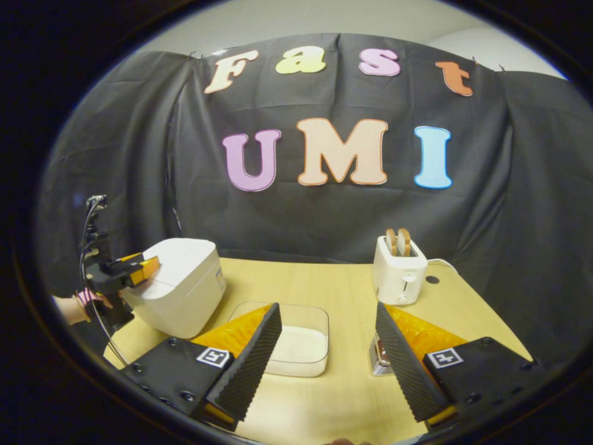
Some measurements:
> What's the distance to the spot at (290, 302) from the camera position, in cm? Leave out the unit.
52.4
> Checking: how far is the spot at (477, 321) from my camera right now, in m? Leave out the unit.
0.293
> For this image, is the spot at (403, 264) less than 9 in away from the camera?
No.
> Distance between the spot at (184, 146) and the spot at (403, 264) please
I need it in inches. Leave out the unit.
39.8
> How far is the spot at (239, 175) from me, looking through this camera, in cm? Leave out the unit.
80.5
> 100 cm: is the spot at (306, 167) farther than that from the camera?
No.
